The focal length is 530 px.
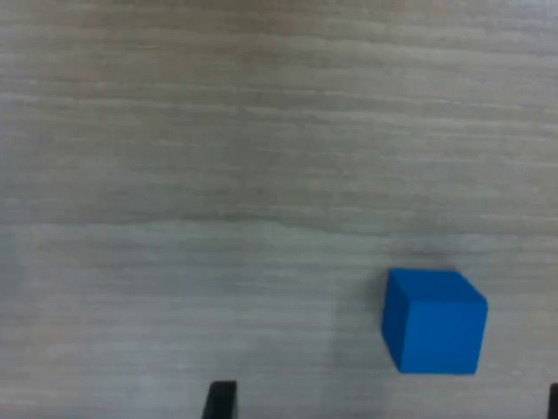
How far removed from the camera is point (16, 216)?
17.7cm

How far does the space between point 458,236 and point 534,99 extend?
5.0 cm

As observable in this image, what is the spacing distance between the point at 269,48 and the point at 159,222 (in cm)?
6.7

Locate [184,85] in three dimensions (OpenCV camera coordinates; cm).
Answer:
(-2.9, -3.9, 16.6)

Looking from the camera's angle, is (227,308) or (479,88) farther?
(227,308)

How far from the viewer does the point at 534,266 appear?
190 millimetres

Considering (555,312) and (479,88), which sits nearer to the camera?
(479,88)

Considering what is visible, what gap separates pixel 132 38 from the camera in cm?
16.1

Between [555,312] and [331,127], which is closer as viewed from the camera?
[331,127]

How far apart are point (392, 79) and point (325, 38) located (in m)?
0.025

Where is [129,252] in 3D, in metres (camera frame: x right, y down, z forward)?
(-0.051, 0.014, 0.183)

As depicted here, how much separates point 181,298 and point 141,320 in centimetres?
1.7

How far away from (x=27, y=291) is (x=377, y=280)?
0.122m

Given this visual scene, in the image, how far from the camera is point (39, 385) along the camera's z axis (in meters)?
0.197

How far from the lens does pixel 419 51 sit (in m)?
0.166

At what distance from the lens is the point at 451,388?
205mm

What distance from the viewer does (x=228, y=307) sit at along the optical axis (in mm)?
190

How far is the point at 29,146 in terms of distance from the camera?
0.170m

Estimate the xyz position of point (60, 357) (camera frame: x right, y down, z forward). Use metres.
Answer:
(-0.078, 0.053, 0.194)

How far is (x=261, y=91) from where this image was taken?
0.550 ft
